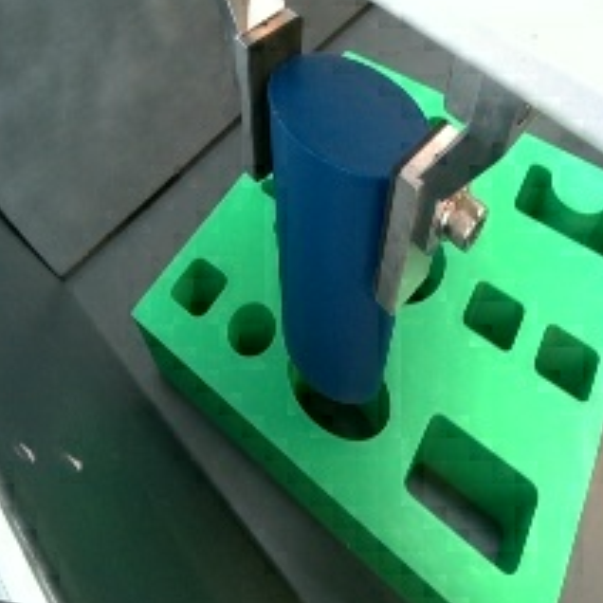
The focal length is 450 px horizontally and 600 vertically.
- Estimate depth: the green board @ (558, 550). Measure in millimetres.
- About 187 mm.
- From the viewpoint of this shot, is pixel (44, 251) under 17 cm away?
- Nope.
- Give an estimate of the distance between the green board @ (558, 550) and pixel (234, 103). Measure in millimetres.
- About 340 mm.
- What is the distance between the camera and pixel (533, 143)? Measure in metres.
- About 0.297 m.
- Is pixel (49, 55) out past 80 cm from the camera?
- Nope.
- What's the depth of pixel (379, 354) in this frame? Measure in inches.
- About 6.9 in.
